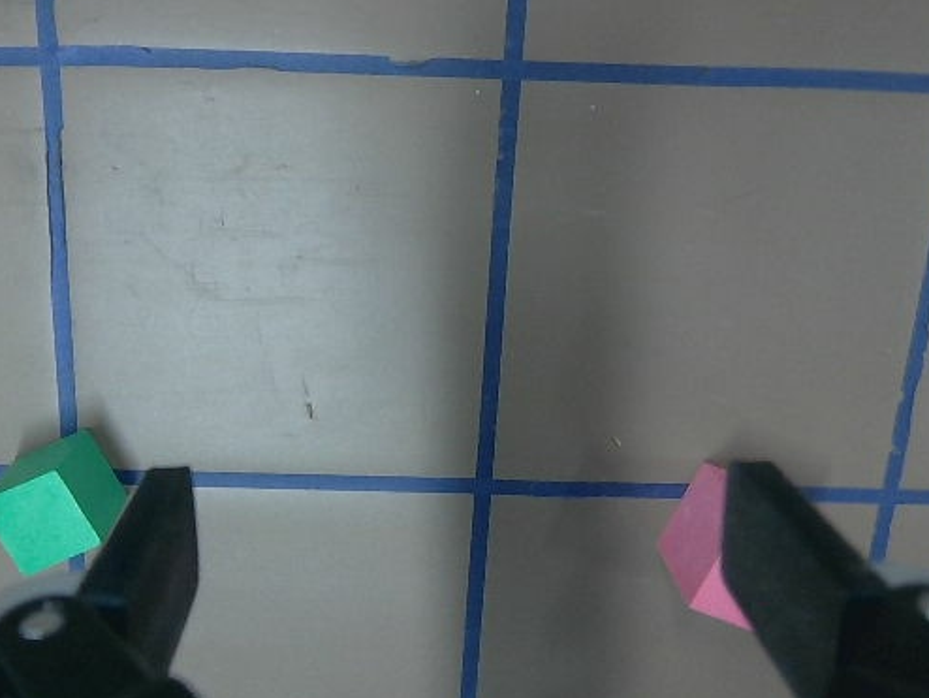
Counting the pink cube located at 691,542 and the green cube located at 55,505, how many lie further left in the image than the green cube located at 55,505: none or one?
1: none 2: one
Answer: 1
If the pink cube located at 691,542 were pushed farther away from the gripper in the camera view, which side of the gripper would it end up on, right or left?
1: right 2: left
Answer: 1
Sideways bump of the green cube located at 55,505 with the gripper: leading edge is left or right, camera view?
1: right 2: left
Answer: 2
